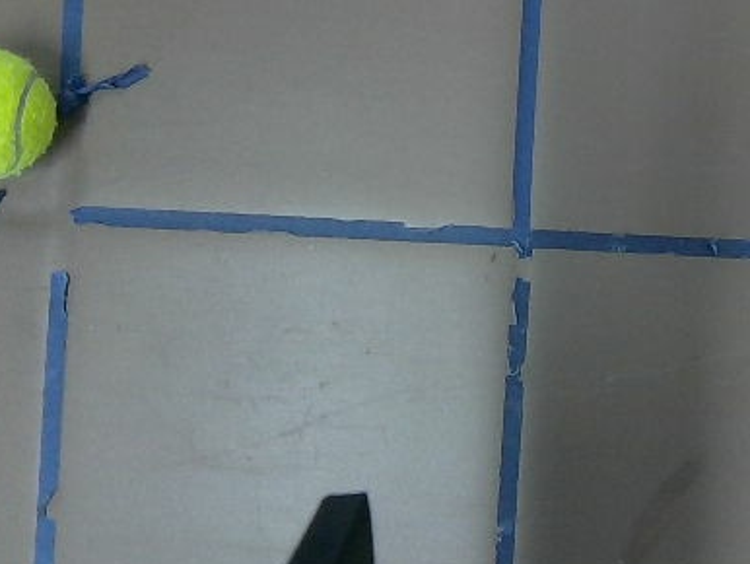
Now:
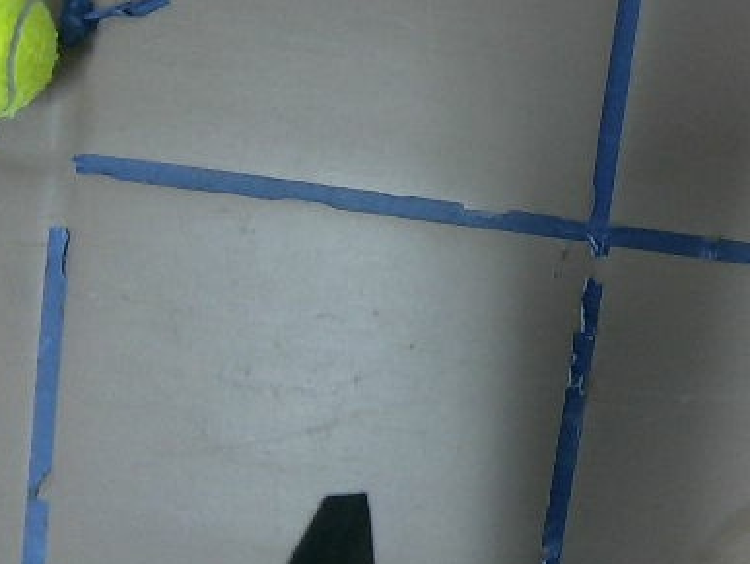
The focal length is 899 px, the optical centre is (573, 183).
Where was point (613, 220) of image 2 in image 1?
[533, 226]
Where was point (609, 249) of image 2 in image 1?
[531, 251]
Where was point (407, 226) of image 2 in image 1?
[357, 245]
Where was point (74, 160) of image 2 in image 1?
[72, 213]
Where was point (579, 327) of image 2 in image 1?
[513, 322]
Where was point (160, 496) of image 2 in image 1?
[154, 506]
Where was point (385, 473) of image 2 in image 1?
[353, 468]
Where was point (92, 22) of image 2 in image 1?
[84, 95]
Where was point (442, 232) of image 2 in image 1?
[387, 248]
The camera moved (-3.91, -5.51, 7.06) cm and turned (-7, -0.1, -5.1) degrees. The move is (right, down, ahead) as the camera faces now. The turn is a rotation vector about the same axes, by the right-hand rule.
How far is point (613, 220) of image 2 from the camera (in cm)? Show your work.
Same point in image 1: (533, 226)
Lens distortion: small
Without the rotation = (533, 226) rotated by (7, 0.1, 5.1) degrees = (536, 112)
Parallax in y = 112 − 220 = -108 px
Pixels from centre = 112 − 183 = -71 px
Depth = (focal length × move down − pixels from centre × move ahead) ÷ parallax = (899 × (-5.51) − (-71) × 7.06) ÷ (-108) = (-4953.49 − (-501.26)) ÷ (-108) = -4452.23 ÷ (-108) = 41.2 cm
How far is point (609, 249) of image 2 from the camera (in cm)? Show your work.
Same point in image 1: (531, 251)
Lens distortion: small
Without the rotation = (531, 251) rotated by (7, 0.1, 5.1) degrees = (532, 137)
Parallax in y = 137 − 249 = -112 px
Pixels from centre = 137 − 183 = -46 px
Depth = (focal length × move down − pixels from centre × move ahead) ÷ parallax = (899 × (-5.51) − (-46) × 7.06) ÷ (-112) = (-4953.49 − (-324.76)) ÷ (-112) = -4628.73 ÷ (-112) = 41.3 cm
